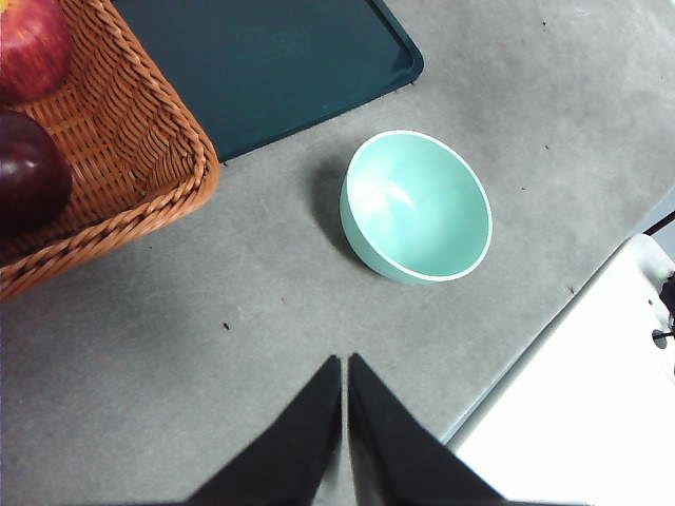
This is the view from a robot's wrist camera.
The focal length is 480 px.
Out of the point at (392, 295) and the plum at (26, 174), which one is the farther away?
The point at (392, 295).
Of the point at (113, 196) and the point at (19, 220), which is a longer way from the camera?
The point at (113, 196).
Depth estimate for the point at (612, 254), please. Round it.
About 19 inches.
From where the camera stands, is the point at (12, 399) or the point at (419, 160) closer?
The point at (12, 399).
